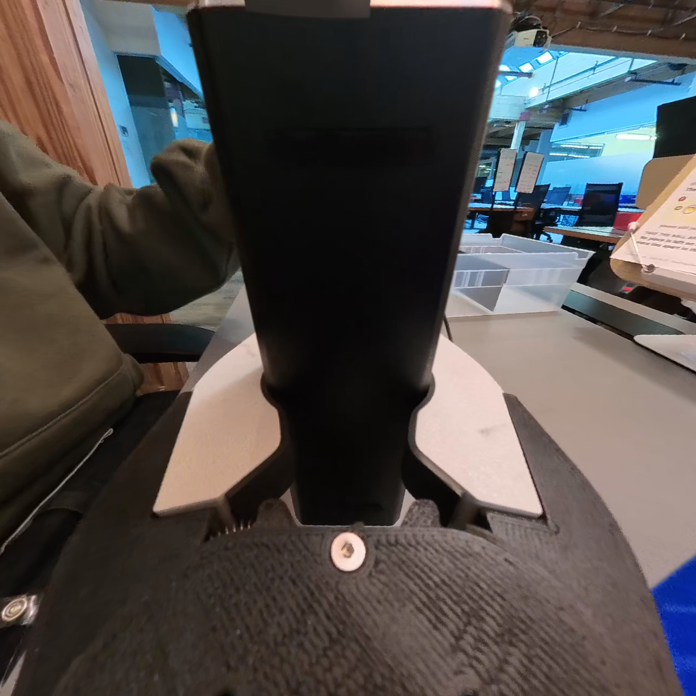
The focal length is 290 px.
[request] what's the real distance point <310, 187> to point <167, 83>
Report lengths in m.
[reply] Roughly 6.271m.
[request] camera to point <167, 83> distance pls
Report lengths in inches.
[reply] 167.9in from the camera.
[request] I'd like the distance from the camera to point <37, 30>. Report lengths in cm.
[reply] It's roughly 53.0cm from the lens.
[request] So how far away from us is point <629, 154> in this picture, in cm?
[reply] Roughly 460.1cm.
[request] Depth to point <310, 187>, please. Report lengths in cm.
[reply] Somewhere near 5.6cm.
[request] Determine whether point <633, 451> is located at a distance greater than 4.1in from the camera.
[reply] yep
